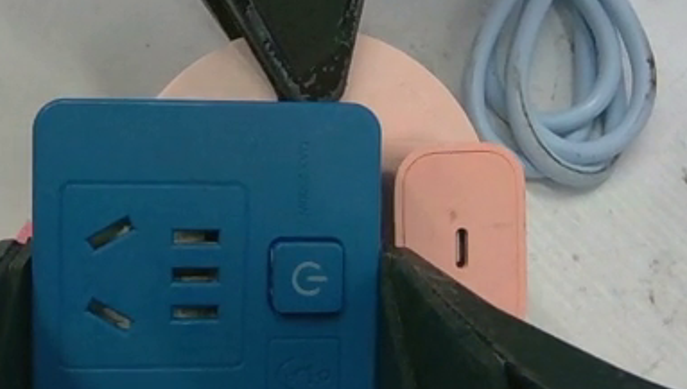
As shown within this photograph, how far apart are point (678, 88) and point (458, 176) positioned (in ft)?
0.529

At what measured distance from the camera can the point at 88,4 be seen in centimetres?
29.0

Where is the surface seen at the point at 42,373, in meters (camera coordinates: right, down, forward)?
(-0.048, 0.029, 0.120)

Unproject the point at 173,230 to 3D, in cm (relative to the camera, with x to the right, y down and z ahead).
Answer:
(-2.8, 0.6, 12.4)

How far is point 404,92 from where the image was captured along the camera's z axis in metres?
0.197

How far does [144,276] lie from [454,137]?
0.097 meters

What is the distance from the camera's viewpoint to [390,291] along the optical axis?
13.0 centimetres

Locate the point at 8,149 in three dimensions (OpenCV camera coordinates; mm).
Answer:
(-117, -15, 257)

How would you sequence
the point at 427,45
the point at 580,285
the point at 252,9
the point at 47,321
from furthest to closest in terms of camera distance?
the point at 427,45
the point at 580,285
the point at 252,9
the point at 47,321

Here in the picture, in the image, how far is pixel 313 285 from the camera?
129mm

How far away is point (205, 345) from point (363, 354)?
0.026 meters

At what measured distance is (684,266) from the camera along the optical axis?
26.2cm

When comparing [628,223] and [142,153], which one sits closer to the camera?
[142,153]

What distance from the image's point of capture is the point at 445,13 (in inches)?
11.96

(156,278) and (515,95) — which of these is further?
(515,95)

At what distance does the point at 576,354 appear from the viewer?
9.6cm

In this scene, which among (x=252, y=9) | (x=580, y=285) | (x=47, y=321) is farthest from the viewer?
(x=580, y=285)

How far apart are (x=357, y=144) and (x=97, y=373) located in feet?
0.187

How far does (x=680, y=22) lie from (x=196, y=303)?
9.96 inches

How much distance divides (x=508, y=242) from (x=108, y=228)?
0.285 feet

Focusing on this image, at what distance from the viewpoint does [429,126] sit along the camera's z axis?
19.7 centimetres

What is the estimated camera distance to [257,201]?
5.05 inches

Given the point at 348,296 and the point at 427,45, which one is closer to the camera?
the point at 348,296
